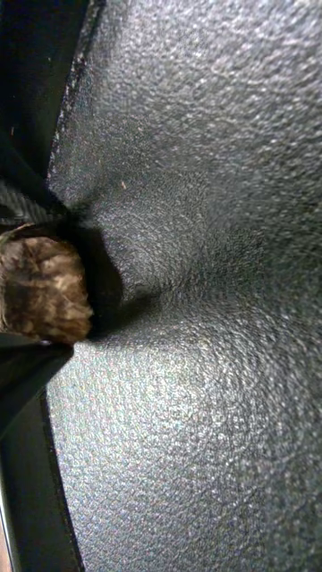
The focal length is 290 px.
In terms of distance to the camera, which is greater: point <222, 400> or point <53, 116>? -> Point <53, 116>
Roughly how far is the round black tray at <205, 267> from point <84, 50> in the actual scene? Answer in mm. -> 74 millimetres
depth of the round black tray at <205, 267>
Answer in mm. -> 63 millimetres
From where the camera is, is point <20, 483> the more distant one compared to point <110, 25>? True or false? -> True
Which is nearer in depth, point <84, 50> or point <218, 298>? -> Point <218, 298>
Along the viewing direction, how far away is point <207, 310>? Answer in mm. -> 64 millimetres
